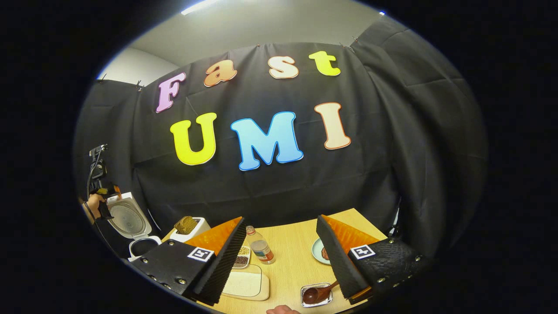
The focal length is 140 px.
Input: From the camera's point of view, is point (251, 187) or the small bottle @ (261, 250) farther away?
Output: point (251, 187)
Input: As seen in the photo, which lies farther from the camera: the plate @ (318, 252) or point (279, 151)?
Output: point (279, 151)
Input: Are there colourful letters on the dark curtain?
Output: Yes, there are.
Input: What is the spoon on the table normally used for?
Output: It is normally used for scooping, stirring or eating food.
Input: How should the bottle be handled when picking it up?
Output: Grip it gently and keep it upright.
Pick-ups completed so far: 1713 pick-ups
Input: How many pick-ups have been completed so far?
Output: 1713 pick-ups
